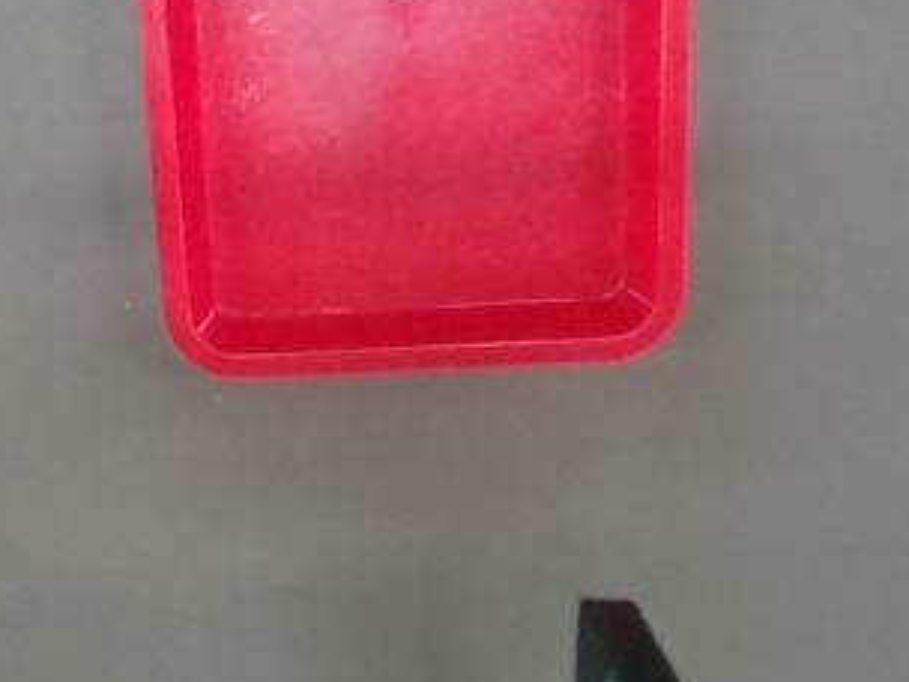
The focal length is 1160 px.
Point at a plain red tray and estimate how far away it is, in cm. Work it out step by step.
Position in the image: (405, 19)
Edge pixels: (142, 34), (689, 10)
Size in the image = √((689 − 142)² + (34 − 10)²) = 548 px
Actual size ≈ 26.4 cm
Depth = focal length × actual size / size in the image = 1160 × 26.4 / 548 = 55.9 cm
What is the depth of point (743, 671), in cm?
66.3
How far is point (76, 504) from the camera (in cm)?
64.4
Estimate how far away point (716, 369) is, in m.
0.624
